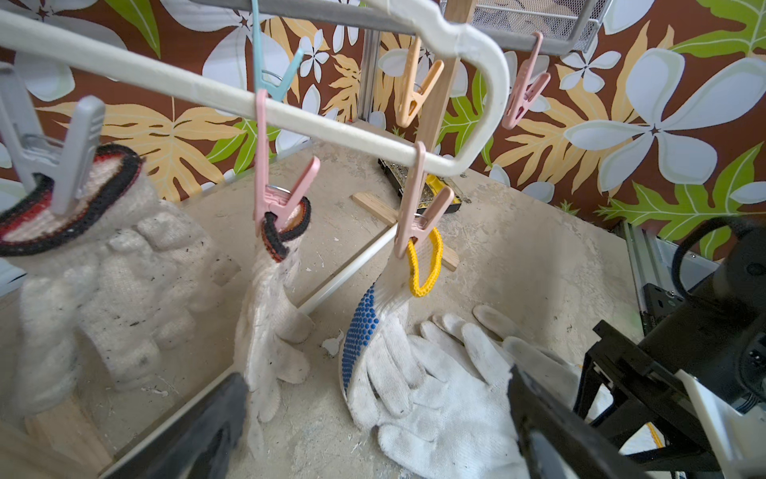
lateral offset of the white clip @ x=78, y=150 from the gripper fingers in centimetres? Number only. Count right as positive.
-12.8
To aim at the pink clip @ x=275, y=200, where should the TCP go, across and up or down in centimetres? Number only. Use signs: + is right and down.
(-6.0, -3.5)
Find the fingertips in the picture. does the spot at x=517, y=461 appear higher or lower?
lower
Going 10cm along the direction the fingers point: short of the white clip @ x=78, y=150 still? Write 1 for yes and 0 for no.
0
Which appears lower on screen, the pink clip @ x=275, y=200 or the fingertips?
the fingertips
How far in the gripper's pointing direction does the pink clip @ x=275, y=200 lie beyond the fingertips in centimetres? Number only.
8.3
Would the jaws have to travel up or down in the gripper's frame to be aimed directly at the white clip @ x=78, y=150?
up
